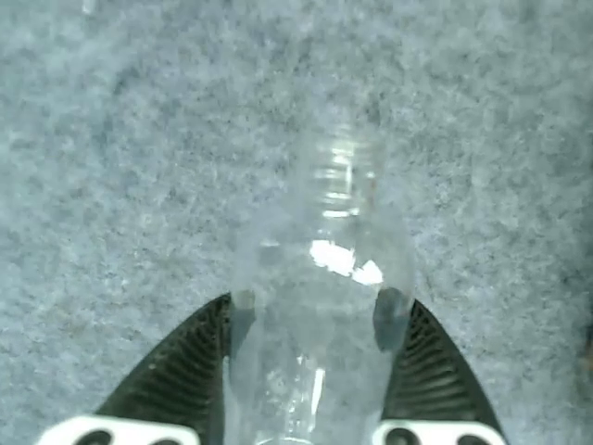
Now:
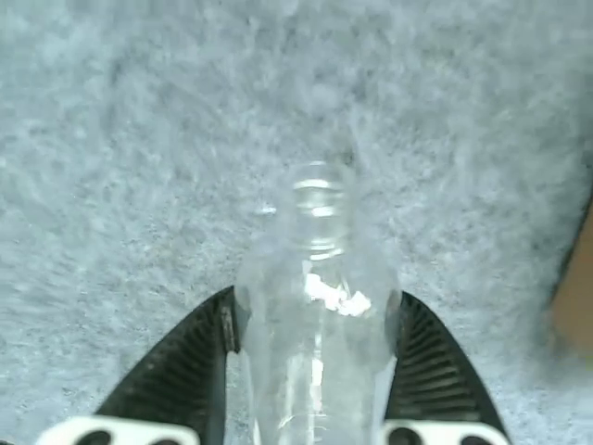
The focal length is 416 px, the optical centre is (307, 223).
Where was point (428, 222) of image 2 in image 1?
[447, 253]
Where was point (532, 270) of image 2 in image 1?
[564, 308]
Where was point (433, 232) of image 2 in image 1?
[453, 263]
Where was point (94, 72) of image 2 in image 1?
[95, 82]
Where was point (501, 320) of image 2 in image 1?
[534, 370]
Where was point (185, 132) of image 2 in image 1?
[186, 147]
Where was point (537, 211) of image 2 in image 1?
[561, 241]
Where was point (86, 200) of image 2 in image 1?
[62, 224]
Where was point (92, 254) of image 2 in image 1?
[58, 292]
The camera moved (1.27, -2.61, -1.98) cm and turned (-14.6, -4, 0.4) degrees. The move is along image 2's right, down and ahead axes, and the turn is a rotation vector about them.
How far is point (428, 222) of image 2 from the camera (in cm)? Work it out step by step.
Match in image 1: (447, 253)
Lens distortion: small
Without the rotation = (447, 253) rotated by (14.6, 4, -0.4) degrees = (483, 144)
Disparity in y = 144 − 222 = -78 px
Pixels from centre = 144 − 223 = -79 px
Depth = (focal length × move down − pixels from centre × move ahead) / disparity = (416 × (-2.61) − (-79) × (-1.98)) / (-78) = (-1085.76 − 156.42) / (-78) = -1242.18 / (-78) = 15.9 cm
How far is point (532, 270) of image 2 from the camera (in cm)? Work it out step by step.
Match in image 1: (564, 308)
Lens distortion: small
Without the rotation = (564, 308) rotated by (14.6, 4, -0.4) degrees = (601, 200)
Disparity in y = 200 − 270 = -70 px
Pixels from centre = 200 − 223 = -23 px
Depth = (focal length × move down − pixels from centre × move ahead) / disparity = (416 × (-2.61) − (-23) × (-1.98)) / (-70) = (-1085.76 − 45.54) / (-70) = -1131.3 / (-70) = 16.2 cm
